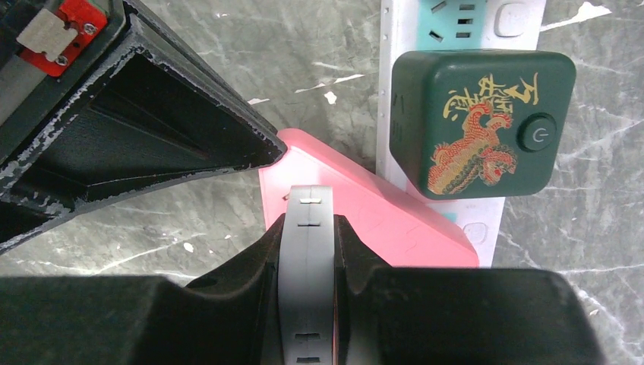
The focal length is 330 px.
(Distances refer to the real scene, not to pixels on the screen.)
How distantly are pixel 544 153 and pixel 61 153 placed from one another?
172 mm

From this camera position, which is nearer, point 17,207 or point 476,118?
point 17,207

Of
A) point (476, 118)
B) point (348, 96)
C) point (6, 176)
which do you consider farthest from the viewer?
point (348, 96)

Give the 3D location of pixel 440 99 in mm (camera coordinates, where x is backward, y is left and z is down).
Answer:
(-127, -43, -31)

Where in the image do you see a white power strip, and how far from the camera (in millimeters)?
(463,23), 162 millimeters

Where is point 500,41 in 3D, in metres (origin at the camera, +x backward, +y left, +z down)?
(-0.166, -0.088, -0.071)

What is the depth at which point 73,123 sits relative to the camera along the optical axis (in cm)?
9.6

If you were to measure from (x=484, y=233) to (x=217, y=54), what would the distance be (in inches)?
7.47

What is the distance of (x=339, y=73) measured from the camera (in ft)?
0.643

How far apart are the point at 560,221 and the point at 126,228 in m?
0.321

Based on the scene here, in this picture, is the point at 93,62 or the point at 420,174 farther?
the point at 420,174

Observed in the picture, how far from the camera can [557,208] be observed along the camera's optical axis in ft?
0.825

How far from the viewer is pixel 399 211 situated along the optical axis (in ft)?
0.567

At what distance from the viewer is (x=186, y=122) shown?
117 mm

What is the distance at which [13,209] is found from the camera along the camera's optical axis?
0.100 metres

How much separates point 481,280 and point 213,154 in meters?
0.119

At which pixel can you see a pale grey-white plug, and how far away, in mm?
(307,266), 103 mm

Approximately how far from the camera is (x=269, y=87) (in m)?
0.195

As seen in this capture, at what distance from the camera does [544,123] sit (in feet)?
0.397
